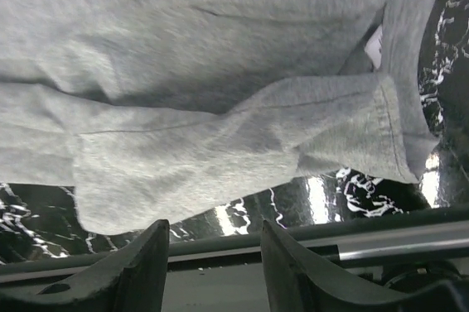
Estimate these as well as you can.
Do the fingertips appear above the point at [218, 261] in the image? yes
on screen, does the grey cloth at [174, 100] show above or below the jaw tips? above
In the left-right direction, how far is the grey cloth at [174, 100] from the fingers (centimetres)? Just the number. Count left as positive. +2.7
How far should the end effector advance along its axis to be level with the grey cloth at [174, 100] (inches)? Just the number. 4.2
